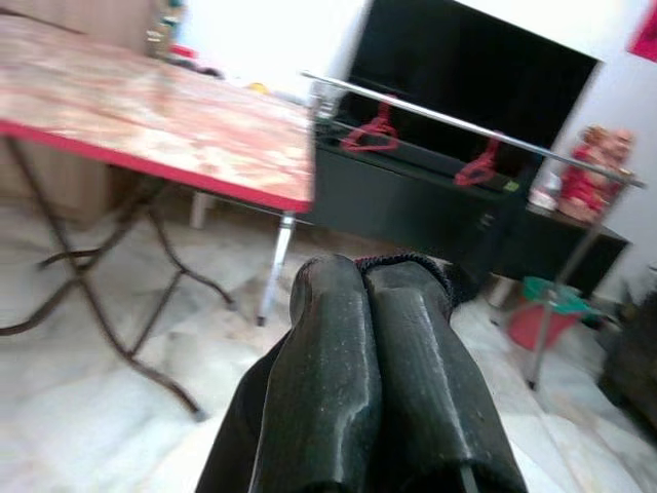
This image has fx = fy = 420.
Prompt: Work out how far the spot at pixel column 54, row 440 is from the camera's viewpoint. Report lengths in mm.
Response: 876mm

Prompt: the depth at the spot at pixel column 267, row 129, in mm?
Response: 846mm

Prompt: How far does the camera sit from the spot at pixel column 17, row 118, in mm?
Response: 519mm

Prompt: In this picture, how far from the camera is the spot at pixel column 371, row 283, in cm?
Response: 8.5cm

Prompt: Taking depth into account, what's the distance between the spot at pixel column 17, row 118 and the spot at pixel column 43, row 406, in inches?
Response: 27.8in

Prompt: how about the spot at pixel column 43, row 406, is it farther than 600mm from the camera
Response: Yes

